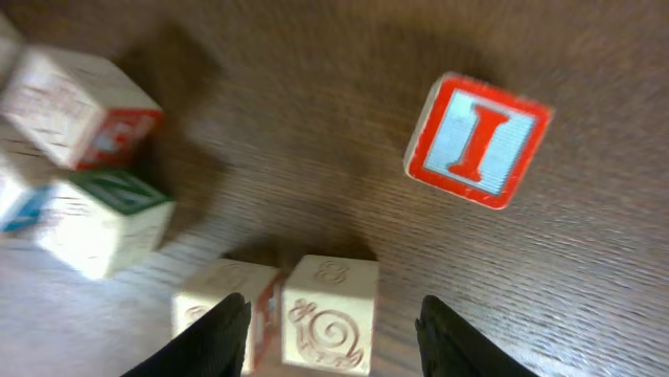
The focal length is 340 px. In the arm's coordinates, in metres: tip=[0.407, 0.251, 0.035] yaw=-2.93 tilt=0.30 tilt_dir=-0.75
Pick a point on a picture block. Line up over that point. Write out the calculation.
Picture block: pixel (328, 305)
Going straight down, the gripper lands at: (340, 283)
Offset right in the picture ~ -0.003 m
Offset up in the picture ~ -0.005 m
Picture right, in the arm's axes = (cos(yaw), sin(yaw)) = (cos(-2.93), sin(-2.93)) = (-0.978, -0.210)
Picture up, in the arm's axes = (-sin(yaw), cos(yaw)) = (0.210, -0.978)
Move = offset right * picture right + offset up * picture up = -0.003 * (-0.978, -0.210) + (-0.005) * (0.210, -0.978) = (0.002, 0.006) m
Target = tip + move = (0.407, 0.251) + (0.002, 0.006) = (0.409, 0.257) m
Distance to move = sqrt(0.002**2 + 0.006**2) = 0.006 m
Lined up to begin with (within 0.02 m)? 0.006 < 0.02, so yes
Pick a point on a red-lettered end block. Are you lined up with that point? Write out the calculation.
Red-lettered end block: pixel (482, 127)
Going straight down, the gripper lands at: (340, 283)
Offset right in the picture ~ 0.039 m
Offset up in the picture ~ 0.051 m
Picture right, in the arm's axes = (cos(yaw), sin(yaw)) = (cos(-2.93), sin(-2.93)) = (-0.978, -0.210)
Picture up, in the arm's axes = (-sin(yaw), cos(yaw)) = (0.210, -0.978)
Move = offset right * picture right + offset up * picture up = 0.039 * (-0.978, -0.210) + 0.051 * (0.210, -0.978) = (-0.027, -0.058) m
Target = tip + move = (0.407, 0.251) + (-0.027, -0.058) = (0.380, 0.193) m
Distance to move = sqrt((-0.027)**2 + (-0.058)**2) = 0.064 m
Lined up (within 0.02 m)? 0.064 >= 0.02, so no
